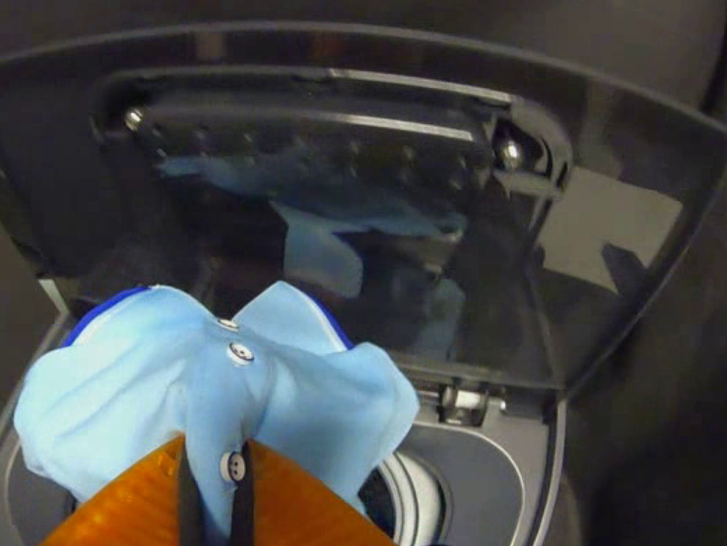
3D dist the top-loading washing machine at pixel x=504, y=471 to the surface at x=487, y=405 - 0.047 meters
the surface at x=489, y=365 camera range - 0.236 meters
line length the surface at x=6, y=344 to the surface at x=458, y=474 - 0.312 meters
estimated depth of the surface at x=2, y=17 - 0.430 meters
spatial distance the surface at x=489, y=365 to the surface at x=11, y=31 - 0.792 meters
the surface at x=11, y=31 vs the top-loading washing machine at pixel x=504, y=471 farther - The surface at x=11, y=31
